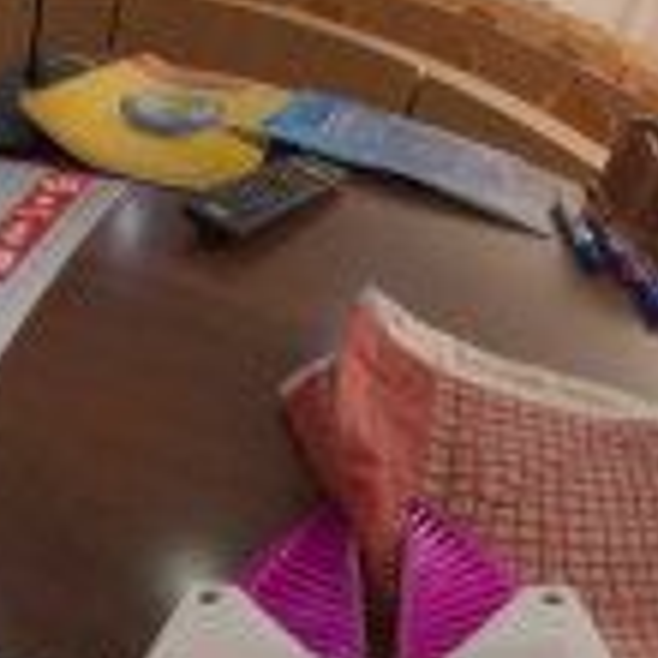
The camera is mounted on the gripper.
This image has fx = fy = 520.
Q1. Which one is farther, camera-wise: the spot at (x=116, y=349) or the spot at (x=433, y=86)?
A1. The spot at (x=433, y=86).

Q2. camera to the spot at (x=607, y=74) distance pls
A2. Approximately 3.12 m.

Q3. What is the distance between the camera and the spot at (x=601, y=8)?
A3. Approximately 5.29 m.

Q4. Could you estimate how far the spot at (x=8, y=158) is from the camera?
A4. Approximately 0.34 m.

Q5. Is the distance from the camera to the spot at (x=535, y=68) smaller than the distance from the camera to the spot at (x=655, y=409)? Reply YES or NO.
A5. NO.

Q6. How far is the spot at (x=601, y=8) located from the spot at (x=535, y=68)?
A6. Approximately 4.66 m.

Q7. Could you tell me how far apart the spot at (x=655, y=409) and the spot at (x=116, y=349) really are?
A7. Approximately 0.31 m.

